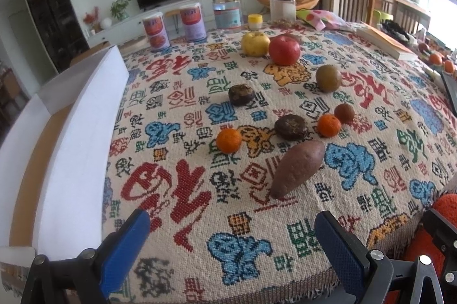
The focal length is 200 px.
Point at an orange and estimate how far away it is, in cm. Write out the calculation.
Position in the image: (229, 140)
Endpoints: (216, 140), (242, 140)
Apparent size = 242 - 216 = 26 px
Physical size: about 3.2 cm
Depth = focal length * physical size / apparent size = 200 * 3.2 / 26 = 24.6 cm
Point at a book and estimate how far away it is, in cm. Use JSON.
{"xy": [385, 43], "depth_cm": 40.7}
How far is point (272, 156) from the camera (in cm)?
24.4
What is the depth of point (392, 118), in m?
0.26
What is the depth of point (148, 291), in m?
0.16
